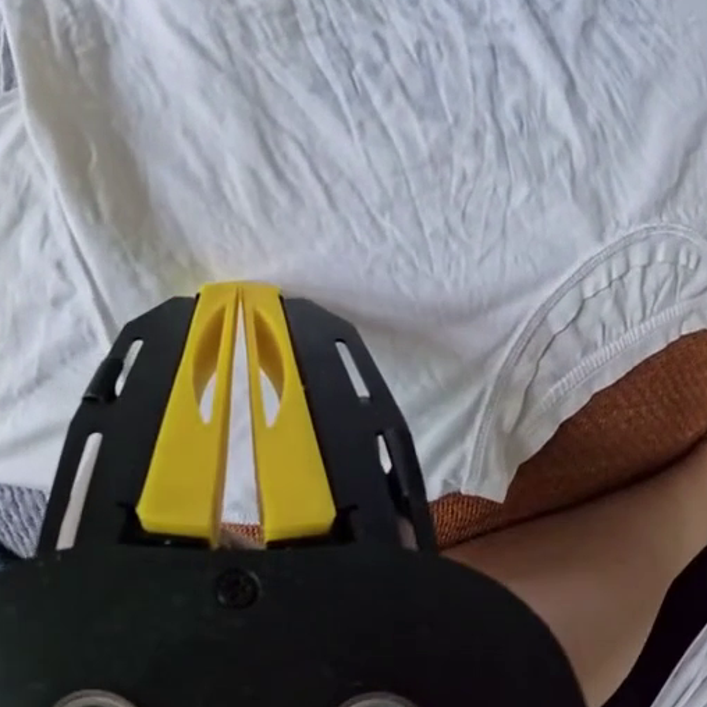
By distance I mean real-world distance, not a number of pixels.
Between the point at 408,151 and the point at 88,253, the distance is 21.4 cm.
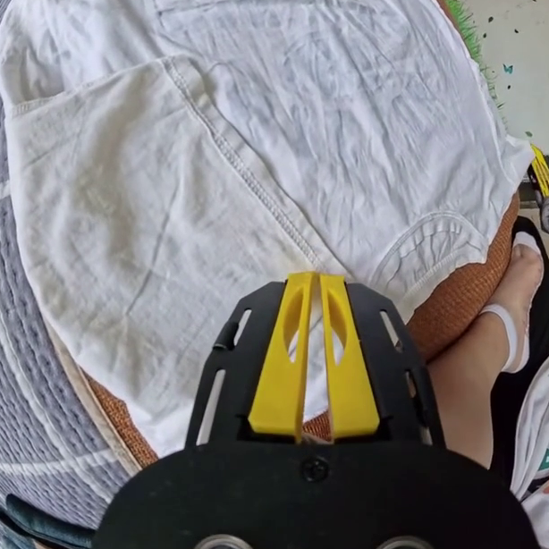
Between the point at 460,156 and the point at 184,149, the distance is 40.2 cm.
